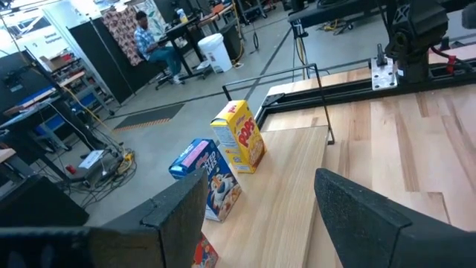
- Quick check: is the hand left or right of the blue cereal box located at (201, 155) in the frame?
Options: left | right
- right
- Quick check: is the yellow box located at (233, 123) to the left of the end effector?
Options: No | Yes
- Yes
